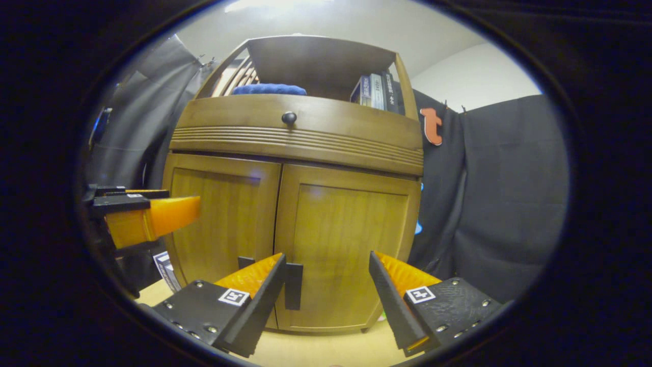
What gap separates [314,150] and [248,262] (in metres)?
0.231

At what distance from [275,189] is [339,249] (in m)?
0.150

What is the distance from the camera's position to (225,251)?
8.83 inches

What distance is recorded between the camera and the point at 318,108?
262mm

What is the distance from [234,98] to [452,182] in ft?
3.467

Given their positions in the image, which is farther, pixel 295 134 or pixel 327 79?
pixel 327 79

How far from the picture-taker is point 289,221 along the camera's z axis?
241 mm

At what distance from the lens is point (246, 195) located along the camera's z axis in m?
0.233

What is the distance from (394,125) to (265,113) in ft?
0.807

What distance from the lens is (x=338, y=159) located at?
0.253 metres

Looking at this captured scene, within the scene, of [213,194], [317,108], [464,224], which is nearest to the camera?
[213,194]

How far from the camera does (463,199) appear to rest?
74.2 cm

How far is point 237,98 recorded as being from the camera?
24.1 centimetres

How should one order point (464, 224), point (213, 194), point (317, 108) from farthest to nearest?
point (464, 224)
point (317, 108)
point (213, 194)

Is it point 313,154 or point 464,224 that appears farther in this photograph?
point 464,224

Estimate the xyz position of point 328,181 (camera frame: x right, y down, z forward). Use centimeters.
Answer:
(0.3, -1.0, 25.1)

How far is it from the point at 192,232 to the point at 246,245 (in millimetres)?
120

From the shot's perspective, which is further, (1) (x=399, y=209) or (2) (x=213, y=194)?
(1) (x=399, y=209)

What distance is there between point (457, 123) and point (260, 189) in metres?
1.314

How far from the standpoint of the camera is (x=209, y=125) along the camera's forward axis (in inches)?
8.90

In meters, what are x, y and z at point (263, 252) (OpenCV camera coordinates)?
(-0.104, 0.119, 0.233)

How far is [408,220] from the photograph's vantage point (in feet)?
0.875

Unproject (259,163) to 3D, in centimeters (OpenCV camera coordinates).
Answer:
(-10.6, -4.3, 23.6)
